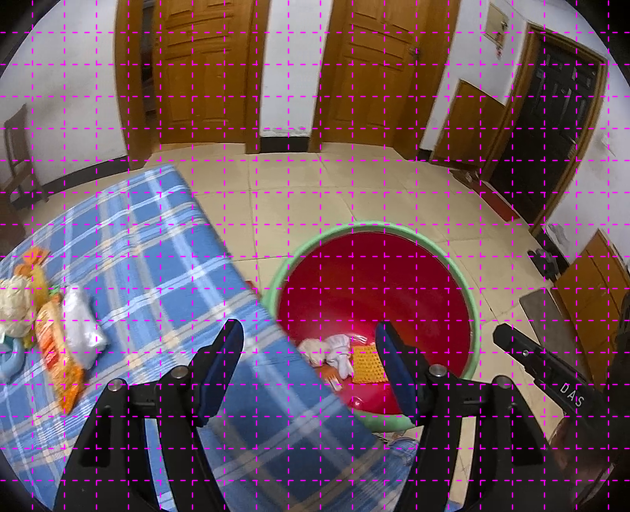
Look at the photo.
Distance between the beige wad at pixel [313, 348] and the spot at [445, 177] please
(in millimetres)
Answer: Around 2042mm.
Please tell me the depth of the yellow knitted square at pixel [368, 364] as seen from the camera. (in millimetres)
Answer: Around 414mm.
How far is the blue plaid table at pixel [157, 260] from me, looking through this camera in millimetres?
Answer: Around 201mm.
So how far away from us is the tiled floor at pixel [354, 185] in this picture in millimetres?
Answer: Around 1423mm.
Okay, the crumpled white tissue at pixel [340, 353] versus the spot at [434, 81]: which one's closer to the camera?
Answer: The crumpled white tissue at pixel [340, 353].
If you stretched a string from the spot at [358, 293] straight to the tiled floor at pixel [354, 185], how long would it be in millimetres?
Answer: Around 1166mm.
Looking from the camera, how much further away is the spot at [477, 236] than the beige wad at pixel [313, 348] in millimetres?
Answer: Around 901mm.
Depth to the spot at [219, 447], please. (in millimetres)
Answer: Around 111mm.
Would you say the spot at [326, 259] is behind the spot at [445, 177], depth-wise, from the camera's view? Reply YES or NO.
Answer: NO.
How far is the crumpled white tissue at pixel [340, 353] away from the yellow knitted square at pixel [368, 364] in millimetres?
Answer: Around 62mm.
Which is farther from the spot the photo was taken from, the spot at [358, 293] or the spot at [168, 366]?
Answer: The spot at [358, 293].
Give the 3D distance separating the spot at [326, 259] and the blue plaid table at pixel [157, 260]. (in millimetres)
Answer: Around 205mm.
